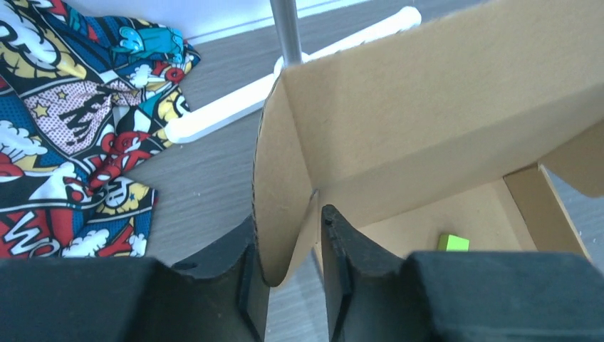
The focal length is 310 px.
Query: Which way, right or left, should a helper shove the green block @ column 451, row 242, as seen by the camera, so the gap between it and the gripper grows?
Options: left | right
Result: right
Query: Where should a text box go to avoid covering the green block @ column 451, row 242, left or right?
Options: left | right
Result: left
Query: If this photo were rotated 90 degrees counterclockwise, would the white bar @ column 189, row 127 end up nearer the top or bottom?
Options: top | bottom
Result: bottom
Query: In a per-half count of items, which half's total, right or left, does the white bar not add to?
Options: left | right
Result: right
